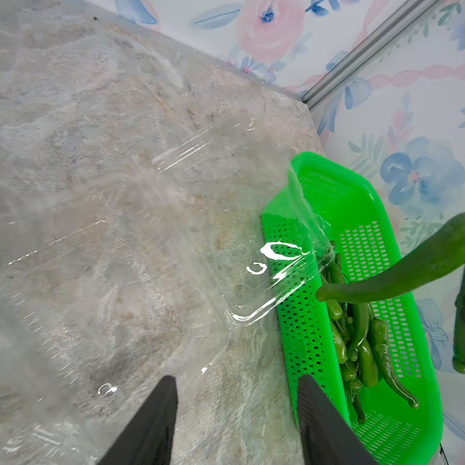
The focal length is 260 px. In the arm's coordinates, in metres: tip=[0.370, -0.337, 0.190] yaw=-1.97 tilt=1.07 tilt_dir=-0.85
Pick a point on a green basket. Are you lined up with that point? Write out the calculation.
Green basket: at (400, 433)
Where the gripper would land if lowered vertically: (109, 377)
Error right in the image ≈ 0.373 m
Error up in the image ≈ -0.071 m
Image right, in the arm's axes = (cos(yaw), sin(yaw)) = (cos(-1.97), sin(-1.97)) = (-0.389, -0.921)
Image up, in the arm's axes = (-sin(yaw), cos(yaw)) = (0.921, -0.389)
Move = error right * image right + error up * image up = 0.373 * (-0.389, -0.921) + (-0.071) * (0.921, -0.389) = (-0.210, -0.316) m
Target = tip + move = (0.370, -0.337) + (-0.210, -0.316) = (0.160, -0.653) m
Length of the move = sqrt((-0.210)^2 + (-0.316)^2) = 0.379 m
Lined up (within 0.02 m)? 0.379 >= 0.02, so no
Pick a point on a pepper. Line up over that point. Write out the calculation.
Pepper: at (379, 328)
Where the gripper would land if lowered vertically: (109, 377)
Error right in the image ≈ 0.292 m
Error up in the image ≈ 0.048 m
Image right, in the arm's axes = (cos(yaw), sin(yaw)) = (cos(-1.97), sin(-1.97)) = (-0.389, -0.921)
Image up, in the arm's axes = (-sin(yaw), cos(yaw)) = (0.921, -0.389)
Move = error right * image right + error up * image up = 0.292 * (-0.389, -0.921) + 0.048 * (0.921, -0.389) = (-0.069, -0.288) m
Target = tip + move = (0.370, -0.337) + (-0.069, -0.288) = (0.301, -0.625) m
Length of the move = sqrt((-0.069)^2 + (-0.288)^2) = 0.296 m
Lined up to begin with (within 0.02 m)? 0.296 >= 0.02, so no
